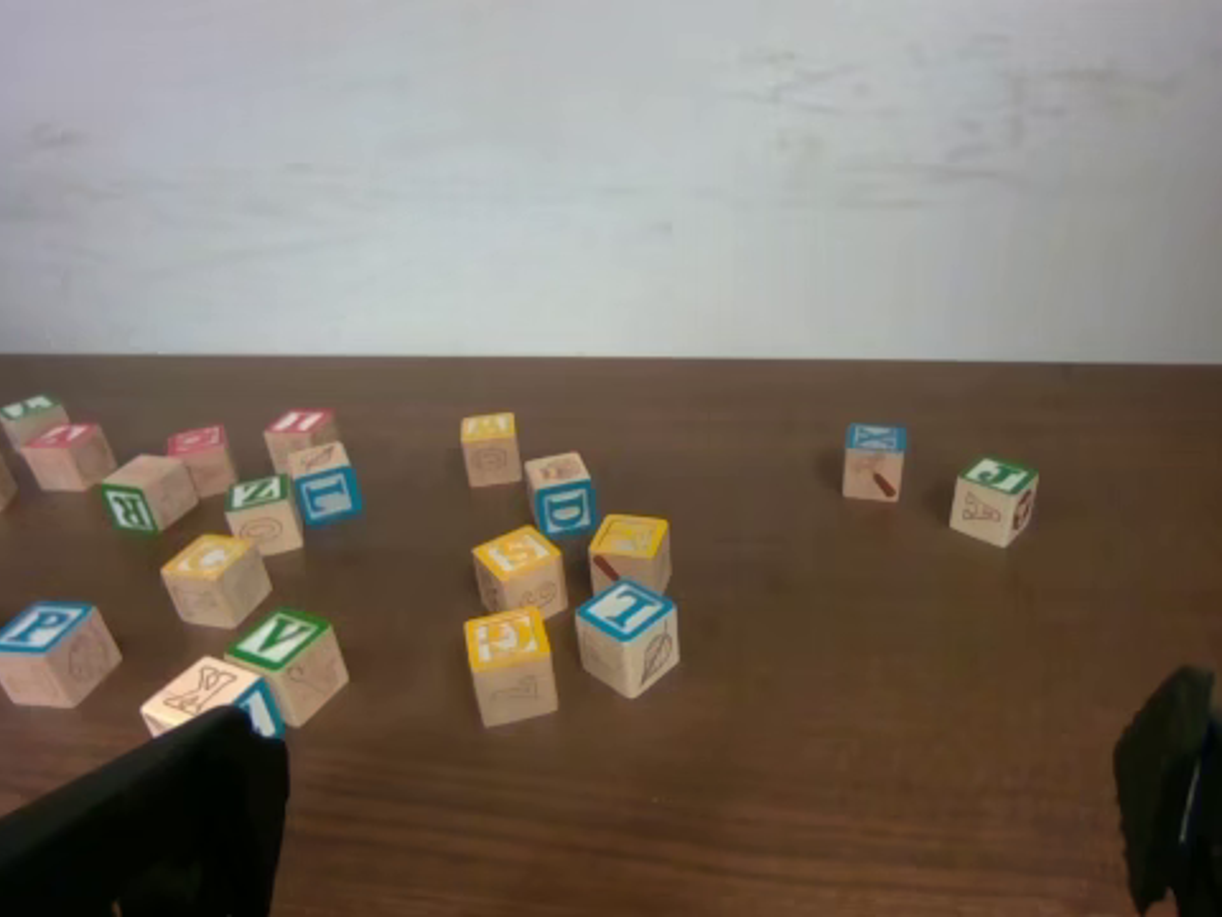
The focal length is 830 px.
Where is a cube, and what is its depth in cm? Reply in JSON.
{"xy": [52, 650], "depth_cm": 32.8}
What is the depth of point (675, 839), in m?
0.276
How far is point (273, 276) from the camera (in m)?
0.641
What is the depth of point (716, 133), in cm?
55.2
